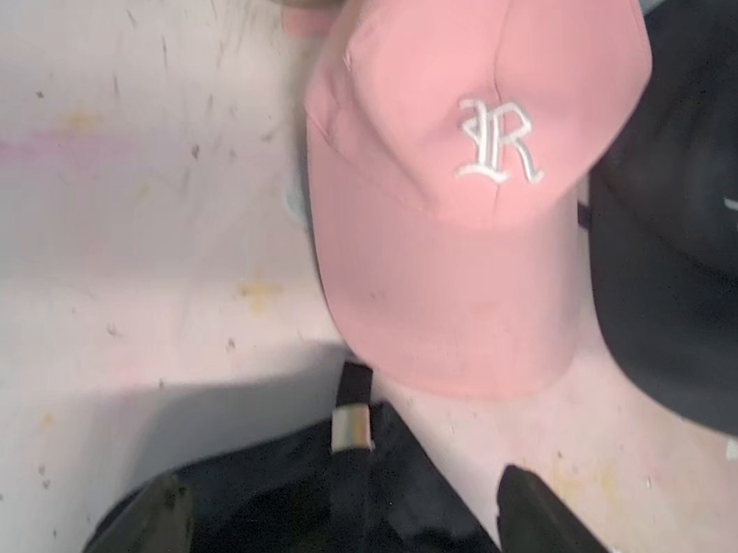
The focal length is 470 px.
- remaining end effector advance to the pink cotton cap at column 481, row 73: 166 mm.
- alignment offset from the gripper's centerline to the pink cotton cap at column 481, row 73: Right 66 mm, up 42 mm.
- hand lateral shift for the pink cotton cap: Right 66 mm.
